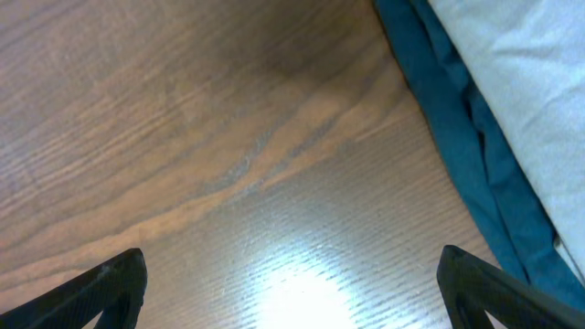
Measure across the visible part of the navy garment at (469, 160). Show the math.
Real size ≈ 3.9 cm
Endpoints: (449, 171), (505, 141)
Size in pixels = sqrt((505 - 449)^2 + (171 - 141)^2) = 64 px
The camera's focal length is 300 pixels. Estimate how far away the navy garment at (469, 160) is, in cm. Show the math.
Distance = focal length * real size / size in pixels = 300 * 3.9 / 64 = 18.3 cm
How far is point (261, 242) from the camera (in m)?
0.223
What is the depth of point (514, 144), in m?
0.181
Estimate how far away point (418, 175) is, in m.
0.205
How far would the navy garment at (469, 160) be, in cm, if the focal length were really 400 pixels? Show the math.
Distance = focal length * real size / size in pixels = 400 * 3.9 / 64 = 24.4 cm
